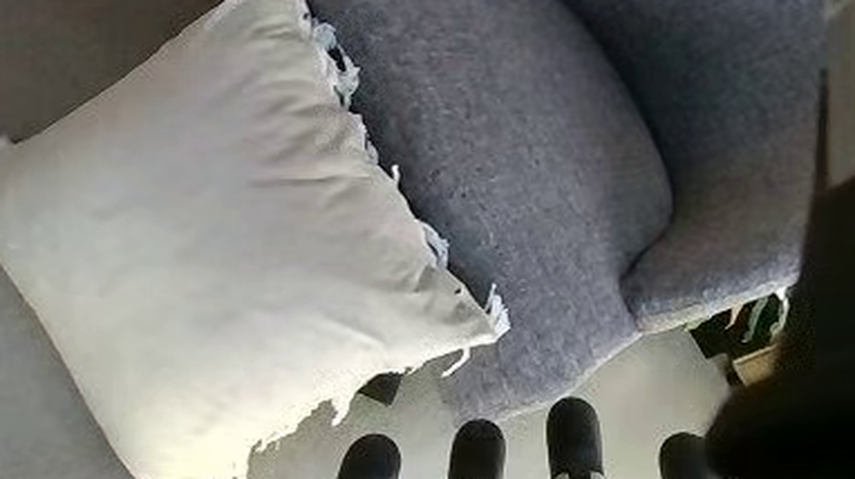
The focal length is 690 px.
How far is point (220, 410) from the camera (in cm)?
57.7
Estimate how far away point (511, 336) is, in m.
0.604
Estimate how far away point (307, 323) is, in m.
0.538
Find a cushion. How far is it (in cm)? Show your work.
Pixel: (207, 238)
Edges: (125, 78), (328, 400)
Size in pixels = √((328 − 125)² + (400 − 78)²) = 381 px
True size ≈ 32.2 cm
Distance = focal length × true size / size in pixels = 690 × 32.2 / 381 = 58.3 cm
